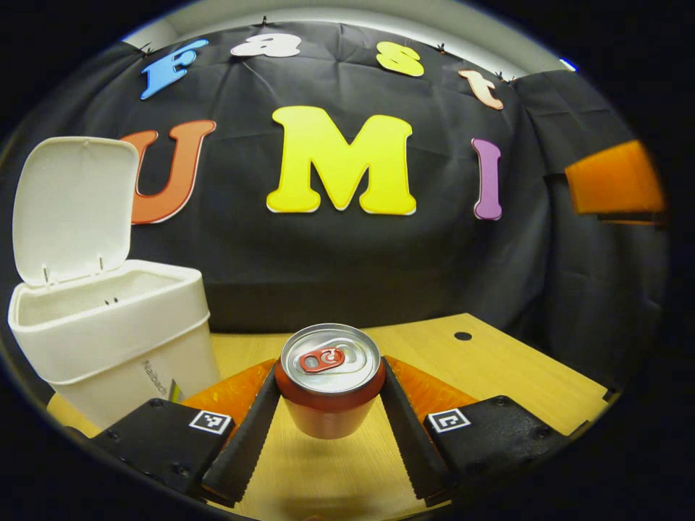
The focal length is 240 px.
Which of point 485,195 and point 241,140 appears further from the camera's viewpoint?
point 485,195

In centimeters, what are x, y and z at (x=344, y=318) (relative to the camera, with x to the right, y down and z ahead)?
(-0.7, 16.5, 56.6)

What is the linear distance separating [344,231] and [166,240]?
15.43 inches

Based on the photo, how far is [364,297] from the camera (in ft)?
1.84

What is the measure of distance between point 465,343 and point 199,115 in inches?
36.98

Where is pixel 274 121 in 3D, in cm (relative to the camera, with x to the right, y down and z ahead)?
(-16.0, -36.1, 41.6)

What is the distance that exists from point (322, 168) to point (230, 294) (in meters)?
0.37

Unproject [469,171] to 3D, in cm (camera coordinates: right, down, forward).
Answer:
(35.0, -28.7, 55.0)

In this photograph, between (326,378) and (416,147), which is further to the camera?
(416,147)

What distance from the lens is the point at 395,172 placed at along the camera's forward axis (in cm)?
49.7

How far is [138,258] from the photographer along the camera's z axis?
354 mm

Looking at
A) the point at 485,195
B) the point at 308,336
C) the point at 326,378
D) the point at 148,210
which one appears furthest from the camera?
the point at 485,195

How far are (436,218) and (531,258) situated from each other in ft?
1.82

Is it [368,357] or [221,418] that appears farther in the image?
[368,357]

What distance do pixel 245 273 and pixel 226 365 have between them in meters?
0.23

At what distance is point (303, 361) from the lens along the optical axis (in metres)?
0.11

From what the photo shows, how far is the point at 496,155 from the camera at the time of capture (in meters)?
0.56

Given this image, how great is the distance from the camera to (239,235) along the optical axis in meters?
0.43

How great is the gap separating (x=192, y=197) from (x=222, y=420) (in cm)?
48.4

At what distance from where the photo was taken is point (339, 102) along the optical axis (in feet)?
1.46

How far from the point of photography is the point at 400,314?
61.5 cm

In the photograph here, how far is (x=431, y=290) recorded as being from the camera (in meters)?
0.61

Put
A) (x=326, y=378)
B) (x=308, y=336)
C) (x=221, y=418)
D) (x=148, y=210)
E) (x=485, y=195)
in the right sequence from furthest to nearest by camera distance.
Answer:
(x=485, y=195)
(x=148, y=210)
(x=308, y=336)
(x=326, y=378)
(x=221, y=418)
